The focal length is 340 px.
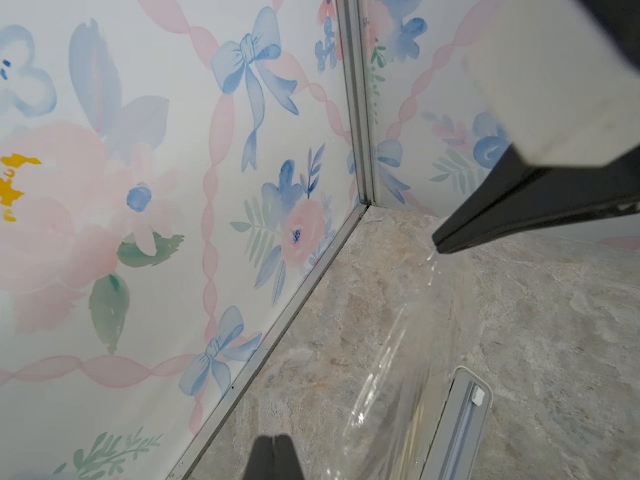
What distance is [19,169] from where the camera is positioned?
10.28 inches

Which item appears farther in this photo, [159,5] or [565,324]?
[565,324]

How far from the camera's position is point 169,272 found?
41.3 cm

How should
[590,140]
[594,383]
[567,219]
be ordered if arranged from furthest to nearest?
[594,383]
[567,219]
[590,140]

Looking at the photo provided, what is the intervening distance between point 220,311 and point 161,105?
28.3cm

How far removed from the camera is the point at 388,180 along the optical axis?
2.659ft

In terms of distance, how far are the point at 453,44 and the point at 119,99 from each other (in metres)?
0.520

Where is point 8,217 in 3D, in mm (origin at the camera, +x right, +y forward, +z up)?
(-270, 258, 19)

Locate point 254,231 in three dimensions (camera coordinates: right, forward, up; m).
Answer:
(-0.110, 0.541, 0.011)

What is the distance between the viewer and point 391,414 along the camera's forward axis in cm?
47.4

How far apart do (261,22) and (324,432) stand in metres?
0.543

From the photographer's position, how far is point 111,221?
337 millimetres

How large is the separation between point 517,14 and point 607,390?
54.5cm

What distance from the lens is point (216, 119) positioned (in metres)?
0.438

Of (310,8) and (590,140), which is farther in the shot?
(310,8)

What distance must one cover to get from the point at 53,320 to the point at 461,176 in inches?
28.07

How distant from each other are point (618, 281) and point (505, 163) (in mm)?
561

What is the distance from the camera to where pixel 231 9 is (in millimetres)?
428

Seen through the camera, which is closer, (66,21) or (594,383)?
(66,21)

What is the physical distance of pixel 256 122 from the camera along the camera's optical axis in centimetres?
50.1

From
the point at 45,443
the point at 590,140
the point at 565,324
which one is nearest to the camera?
the point at 590,140

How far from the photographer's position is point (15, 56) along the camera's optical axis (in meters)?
0.249

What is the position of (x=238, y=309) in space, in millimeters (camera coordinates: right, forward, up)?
(-137, 540, -108)
